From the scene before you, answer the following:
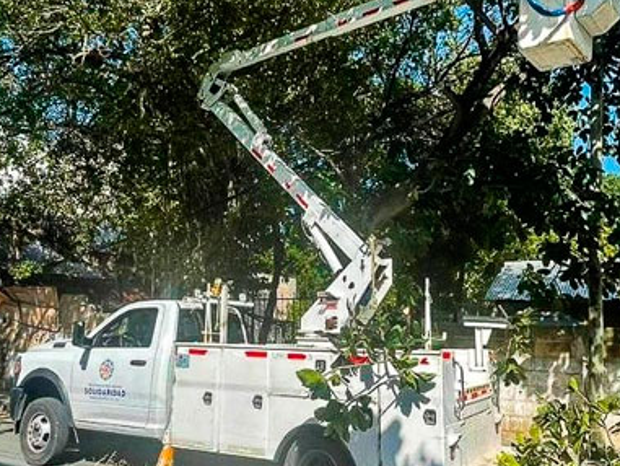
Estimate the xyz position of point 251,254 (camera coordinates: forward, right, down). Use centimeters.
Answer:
(1287, -113, 41)

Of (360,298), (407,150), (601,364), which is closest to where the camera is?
(360,298)

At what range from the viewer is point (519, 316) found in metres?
8.24

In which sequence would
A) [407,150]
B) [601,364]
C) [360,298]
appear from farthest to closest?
[407,150] > [601,364] > [360,298]

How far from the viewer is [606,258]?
10.1 metres

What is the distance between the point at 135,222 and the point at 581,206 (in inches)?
275

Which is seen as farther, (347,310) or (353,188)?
(353,188)

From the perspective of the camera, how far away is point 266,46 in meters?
7.99

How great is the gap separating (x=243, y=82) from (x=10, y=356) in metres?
11.5

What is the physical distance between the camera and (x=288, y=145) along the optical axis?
10823mm

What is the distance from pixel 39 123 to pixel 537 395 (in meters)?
8.67

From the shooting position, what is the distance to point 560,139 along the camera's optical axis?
10805mm

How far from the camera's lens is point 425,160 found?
9930 mm

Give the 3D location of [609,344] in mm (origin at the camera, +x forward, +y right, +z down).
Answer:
(9811, 4121, 1539)

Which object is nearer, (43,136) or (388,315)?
(388,315)

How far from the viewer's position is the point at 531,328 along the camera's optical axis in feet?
33.3

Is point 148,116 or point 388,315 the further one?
point 148,116

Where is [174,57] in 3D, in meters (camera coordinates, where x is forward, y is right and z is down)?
(9.11, -1.85, -2.38)

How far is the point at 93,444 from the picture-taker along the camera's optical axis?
995 cm

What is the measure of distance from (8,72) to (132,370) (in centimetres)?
491

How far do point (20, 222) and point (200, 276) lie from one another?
451 cm

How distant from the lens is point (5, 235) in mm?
14850

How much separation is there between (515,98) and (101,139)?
6.88m
